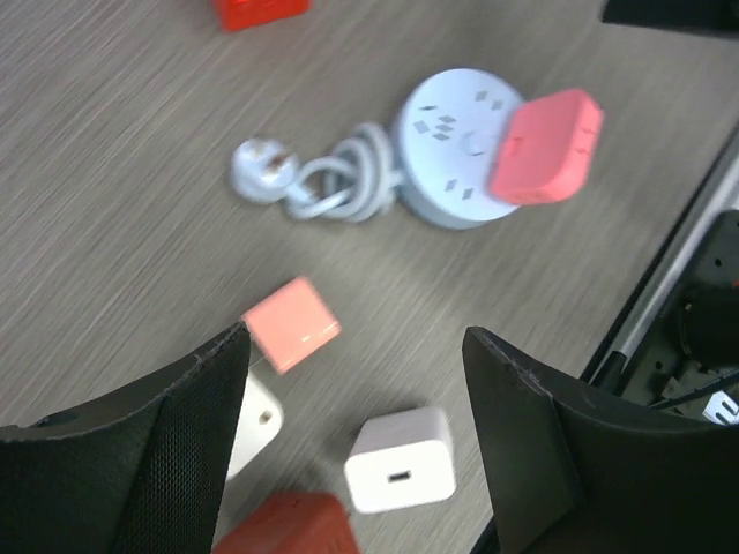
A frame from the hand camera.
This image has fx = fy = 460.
[request] If a box is put right beside the white adapter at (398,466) on its right-hand side in the picture, is it horizontally closer to the pink plug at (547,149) than the white adapter is? Answer in JSON.
[reply] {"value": "yes"}
[request] To grab the pink plug, should the operator jog the gripper to the right or left, as seen in the camera image? Answer in JSON.
[reply] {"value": "right"}
[request] Suppose the image is mirrored top-to-bottom; is the pink plug then positioned higher in it than the white adapter? Answer in JSON.
[reply] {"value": "no"}
[request] Tearing strips off a print of this image starting at its top, which of the white adapter or the pink plug is torn away first? Answer in JSON.
[reply] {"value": "the pink plug"}
